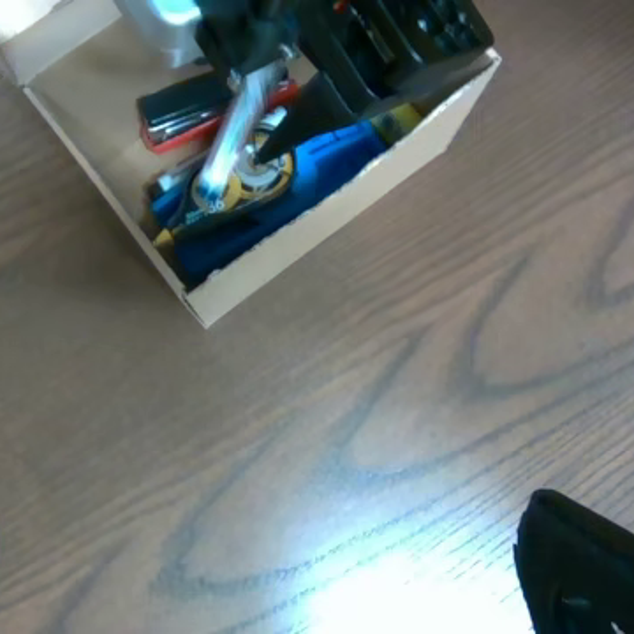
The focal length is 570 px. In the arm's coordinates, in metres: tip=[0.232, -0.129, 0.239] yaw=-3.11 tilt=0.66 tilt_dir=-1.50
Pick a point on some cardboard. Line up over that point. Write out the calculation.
Cardboard: pixel (62, 46)
Where the gripper would land: (261, 459)
Offset right in the picture ≈ -0.137 m
Offset up in the picture ≈ 0.275 m
Picture right, in the arm's axes = (cos(yaw), sin(yaw)) = (cos(-3.11), sin(-3.11)) = (-1.000, -0.032)
Picture up, in the arm's axes = (-sin(yaw), cos(yaw)) = (0.032, -1.000)
Move = offset right · picture right + offset up · picture up = -0.137 · (-1.000, -0.032) + 0.275 · (0.032, -1.000) = (0.146, -0.271) m
Goal = tip + move = (0.232, -0.129) + (0.146, -0.271) = (0.378, -0.400) m
Length of the move = √(0.146² + (-0.271)²) = 0.308 m
Lined up before moving (within 0.02 m)? 0.308 ≥ 0.02, so no
